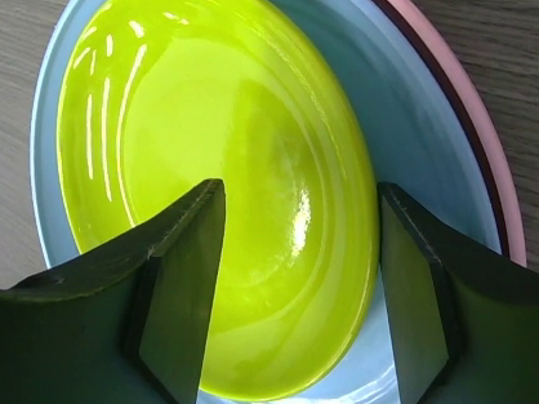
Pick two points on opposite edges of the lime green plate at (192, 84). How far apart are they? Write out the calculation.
Actual size ≈ 13.5 cm
Edge pixels: (87, 25), (358, 330)
Apparent size = √((358 − 87)² + (330 − 25)²) = 408 px
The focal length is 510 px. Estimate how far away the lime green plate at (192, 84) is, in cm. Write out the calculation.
Depth = focal length × actual size / apparent size = 510 × 13.5 / 408 = 16.9 cm
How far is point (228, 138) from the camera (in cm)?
16.8
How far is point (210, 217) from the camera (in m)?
0.127
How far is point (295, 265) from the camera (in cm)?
15.9
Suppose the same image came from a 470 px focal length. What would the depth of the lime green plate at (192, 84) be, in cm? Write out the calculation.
Depth = focal length × actual size / apparent size = 470 × 13.5 / 408 = 15.6 cm
